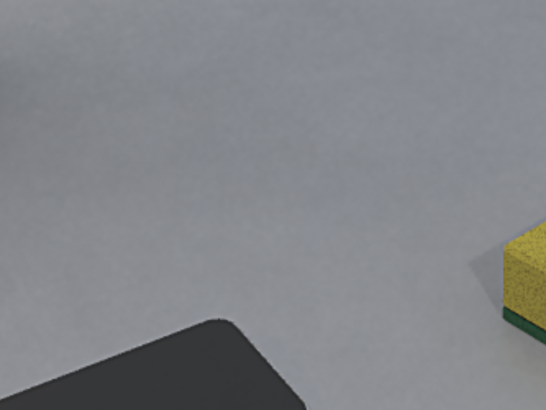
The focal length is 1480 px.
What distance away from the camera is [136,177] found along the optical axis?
685mm

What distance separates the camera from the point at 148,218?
0.656 metres

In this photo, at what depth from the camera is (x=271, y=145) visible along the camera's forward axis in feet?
2.303

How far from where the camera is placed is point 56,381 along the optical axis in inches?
21.78

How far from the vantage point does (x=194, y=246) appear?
63.5 centimetres
